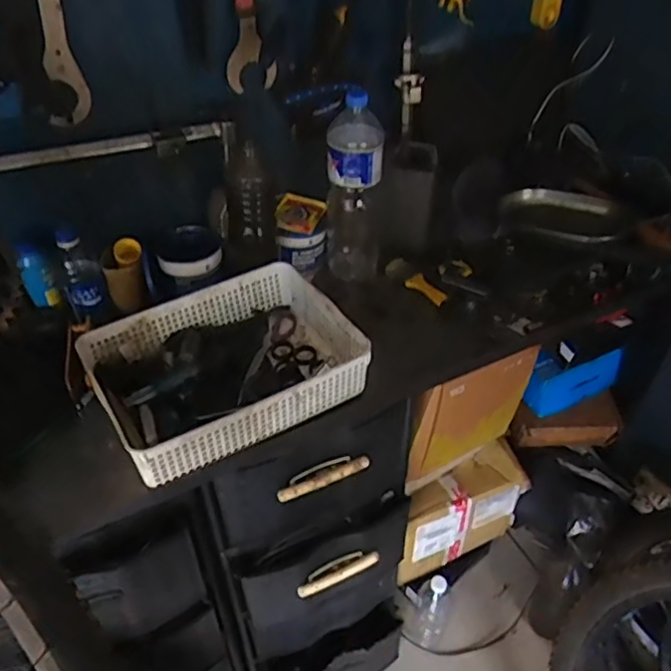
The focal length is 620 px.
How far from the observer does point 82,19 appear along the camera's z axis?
786 mm

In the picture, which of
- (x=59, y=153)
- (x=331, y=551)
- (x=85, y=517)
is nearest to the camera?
(x=85, y=517)

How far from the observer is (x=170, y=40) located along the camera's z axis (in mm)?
845

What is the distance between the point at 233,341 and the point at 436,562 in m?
0.755

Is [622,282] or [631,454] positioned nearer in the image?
[622,282]

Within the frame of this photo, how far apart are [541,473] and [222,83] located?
3.322 feet

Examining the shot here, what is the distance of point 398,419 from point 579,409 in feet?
1.870

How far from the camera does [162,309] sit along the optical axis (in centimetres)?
89.1

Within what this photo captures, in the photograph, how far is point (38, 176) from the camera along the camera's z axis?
841mm

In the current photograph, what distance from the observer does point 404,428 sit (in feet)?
3.138

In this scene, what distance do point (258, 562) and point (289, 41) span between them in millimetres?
770

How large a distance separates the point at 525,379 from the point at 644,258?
1.075ft

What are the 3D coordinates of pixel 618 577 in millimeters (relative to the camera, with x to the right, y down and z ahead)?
(502, 430, 1099)

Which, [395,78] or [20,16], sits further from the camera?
[395,78]

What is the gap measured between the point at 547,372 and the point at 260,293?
25.60 inches

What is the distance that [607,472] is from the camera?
1396mm

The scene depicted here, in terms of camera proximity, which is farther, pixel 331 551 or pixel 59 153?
pixel 331 551

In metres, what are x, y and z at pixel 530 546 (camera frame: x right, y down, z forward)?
(0.499, 0.540, 1.590)

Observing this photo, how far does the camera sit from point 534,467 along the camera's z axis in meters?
1.362

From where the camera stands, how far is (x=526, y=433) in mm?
1285

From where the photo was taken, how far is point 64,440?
2.631 feet

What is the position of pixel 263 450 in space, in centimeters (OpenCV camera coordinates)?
(-9.6, 15.3, 82.2)

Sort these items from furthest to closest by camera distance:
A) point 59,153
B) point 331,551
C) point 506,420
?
point 506,420 > point 331,551 > point 59,153
